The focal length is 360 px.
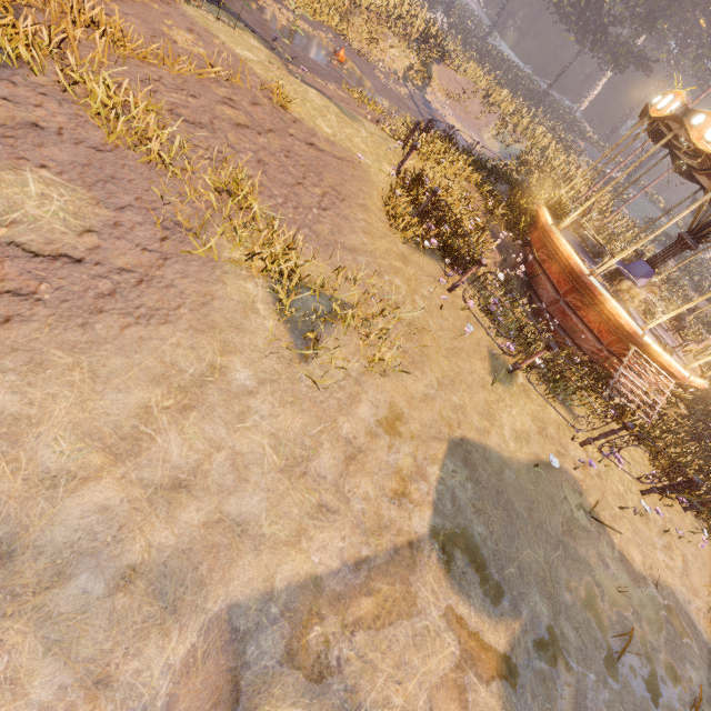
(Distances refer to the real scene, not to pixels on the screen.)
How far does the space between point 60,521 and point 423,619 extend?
3082 millimetres

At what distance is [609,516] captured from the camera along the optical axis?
6.20 meters

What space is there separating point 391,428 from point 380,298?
2.31 meters

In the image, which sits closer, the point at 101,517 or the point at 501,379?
the point at 101,517

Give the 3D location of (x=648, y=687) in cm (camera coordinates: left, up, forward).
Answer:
(-370, -419, 450)

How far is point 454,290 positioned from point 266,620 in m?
6.38

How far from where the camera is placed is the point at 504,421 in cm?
595

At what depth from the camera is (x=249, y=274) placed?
4.38 meters

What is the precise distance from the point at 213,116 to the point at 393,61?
65.6 ft

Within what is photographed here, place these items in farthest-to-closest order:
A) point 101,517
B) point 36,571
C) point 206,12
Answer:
point 206,12, point 101,517, point 36,571

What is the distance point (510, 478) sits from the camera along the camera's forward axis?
17.1 ft

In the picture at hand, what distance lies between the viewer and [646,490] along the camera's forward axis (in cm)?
732

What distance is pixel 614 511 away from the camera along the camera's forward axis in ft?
20.9

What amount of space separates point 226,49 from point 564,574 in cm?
1136

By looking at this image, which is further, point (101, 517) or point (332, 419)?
point (332, 419)

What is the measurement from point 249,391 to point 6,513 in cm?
186

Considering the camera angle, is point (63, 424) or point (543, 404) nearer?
point (63, 424)

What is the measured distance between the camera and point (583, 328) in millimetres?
10320

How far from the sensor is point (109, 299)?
3.19 m

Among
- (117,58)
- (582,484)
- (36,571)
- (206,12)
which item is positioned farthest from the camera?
(206,12)

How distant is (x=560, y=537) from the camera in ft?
16.9

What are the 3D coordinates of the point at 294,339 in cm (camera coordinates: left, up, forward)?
(72, 19, 424)

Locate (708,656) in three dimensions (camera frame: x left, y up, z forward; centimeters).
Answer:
(-554, -472, 559)
